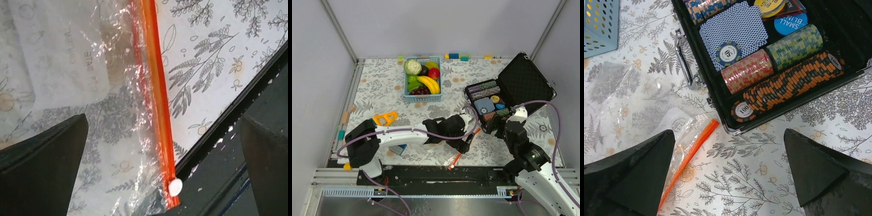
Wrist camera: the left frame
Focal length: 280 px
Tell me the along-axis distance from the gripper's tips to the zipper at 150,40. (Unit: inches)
2.6 in
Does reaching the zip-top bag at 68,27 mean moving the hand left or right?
left
